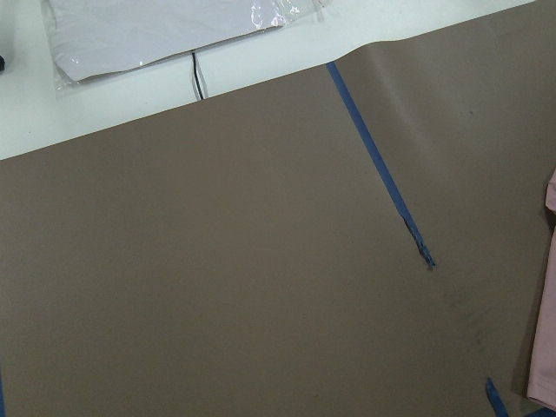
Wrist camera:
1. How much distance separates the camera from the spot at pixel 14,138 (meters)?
I'd say 0.539m.
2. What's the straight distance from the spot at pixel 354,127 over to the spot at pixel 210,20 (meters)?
About 0.318m.
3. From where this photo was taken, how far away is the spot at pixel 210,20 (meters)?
The spot at pixel 210,20 sits about 0.608m away.
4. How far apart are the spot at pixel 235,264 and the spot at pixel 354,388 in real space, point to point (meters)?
Around 0.153m, point to point.
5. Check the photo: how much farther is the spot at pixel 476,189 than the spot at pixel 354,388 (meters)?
About 0.063m.
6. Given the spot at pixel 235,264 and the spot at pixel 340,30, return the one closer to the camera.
The closer one is the spot at pixel 235,264.
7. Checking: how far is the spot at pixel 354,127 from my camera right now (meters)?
Its depth is about 0.438m.
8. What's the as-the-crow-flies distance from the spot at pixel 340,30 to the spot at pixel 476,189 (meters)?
roughly 0.334m
